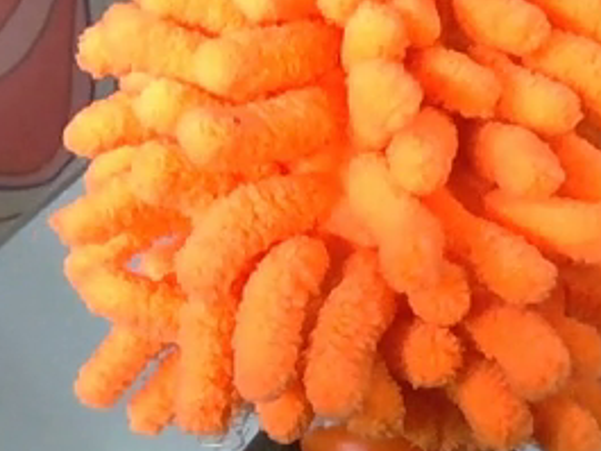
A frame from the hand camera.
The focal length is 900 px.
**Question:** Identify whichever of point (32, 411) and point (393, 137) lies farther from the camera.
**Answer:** The farther one is point (32, 411).

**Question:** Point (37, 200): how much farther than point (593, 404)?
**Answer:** About 60.5 cm further away.

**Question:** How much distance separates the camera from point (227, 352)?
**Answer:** Around 10.8 cm.

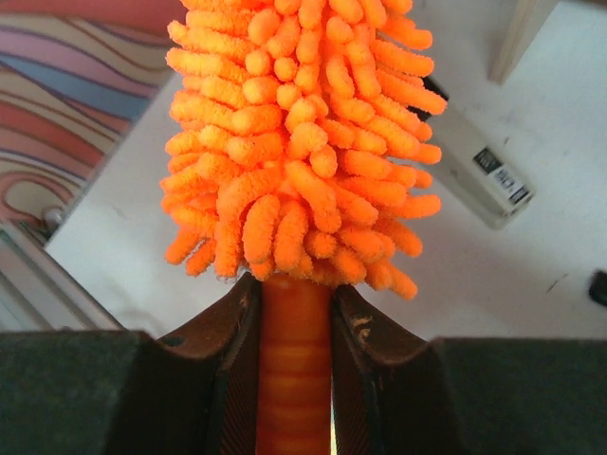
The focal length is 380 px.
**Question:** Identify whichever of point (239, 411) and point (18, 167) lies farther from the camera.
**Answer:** The farther one is point (18, 167).

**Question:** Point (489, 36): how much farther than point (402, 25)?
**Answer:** About 17.7 cm further away.

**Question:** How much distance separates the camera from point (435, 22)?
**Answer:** Around 31.9 cm.

